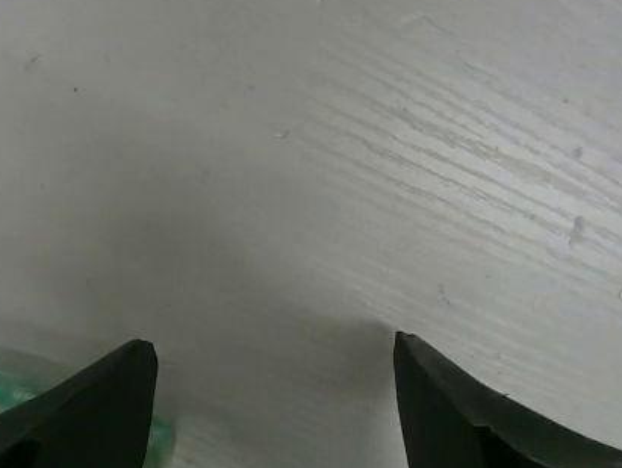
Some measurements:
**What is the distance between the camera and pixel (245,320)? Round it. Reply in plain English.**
Depth: 0.15 metres.

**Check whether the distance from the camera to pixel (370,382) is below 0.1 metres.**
no

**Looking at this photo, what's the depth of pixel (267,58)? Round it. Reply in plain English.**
Around 0.15 metres.

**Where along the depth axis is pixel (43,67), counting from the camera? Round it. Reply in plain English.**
I'd estimate 0.15 metres.

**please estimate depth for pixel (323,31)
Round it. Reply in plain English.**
0.15 metres from the camera.

